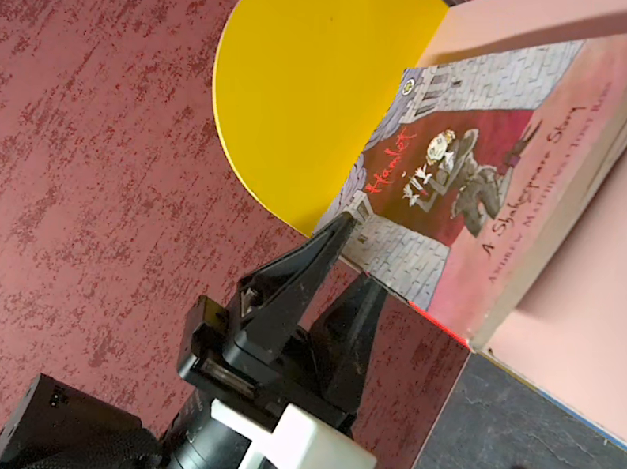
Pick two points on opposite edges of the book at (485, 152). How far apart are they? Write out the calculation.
True size ≈ 13.7 cm
Endpoints: (393, 290), (560, 43)
Apparent size = sqrt((560 - 393)^2 + (290 - 43)^2) = 298 px
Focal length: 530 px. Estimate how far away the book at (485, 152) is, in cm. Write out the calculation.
Depth = focal length * true size / apparent size = 530 * 13.7 / 298 = 24.4 cm
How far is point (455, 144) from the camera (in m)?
0.287
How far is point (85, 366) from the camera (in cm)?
63.5
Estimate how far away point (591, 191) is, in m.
0.204
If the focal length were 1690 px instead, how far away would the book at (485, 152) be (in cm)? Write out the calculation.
Depth = focal length * true size / apparent size = 1690 * 13.7 / 298 = 77.7 cm
